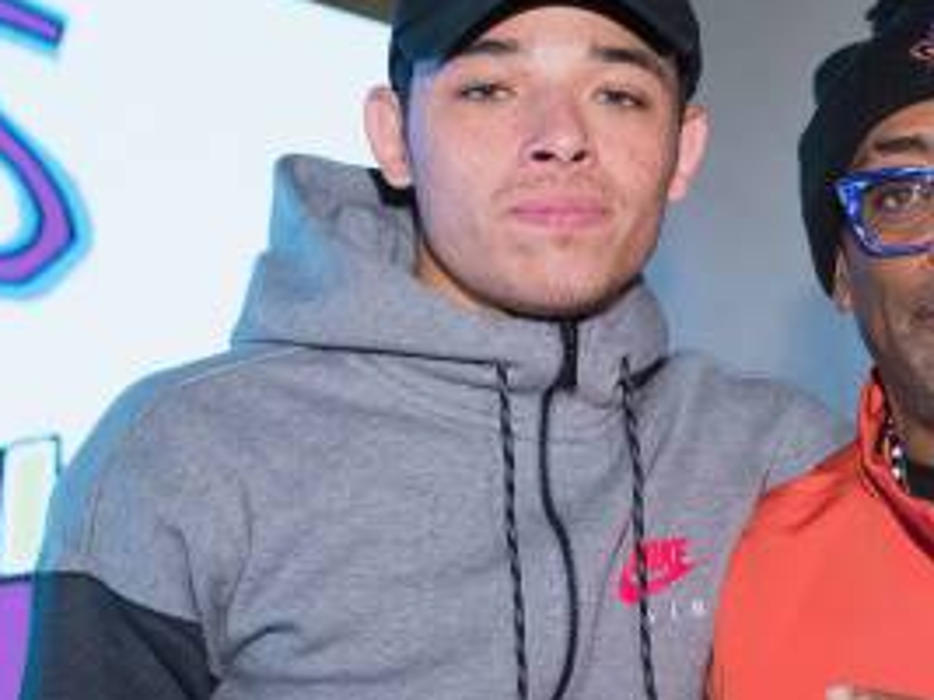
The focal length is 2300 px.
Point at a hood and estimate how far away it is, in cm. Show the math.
Pixel: (404, 313)
Opposite edges: (271, 243), (641, 372)
Apparent size = √((641 − 271)² + (372 − 243)²) = 392 px
Actual size ≈ 22.3 cm
Depth = focal length × actual size ÷ apparent size = 2300 × 22.3 ÷ 392 = 130.8 cm
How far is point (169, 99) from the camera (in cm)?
201.0
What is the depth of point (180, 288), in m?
2.010
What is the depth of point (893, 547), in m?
1.368
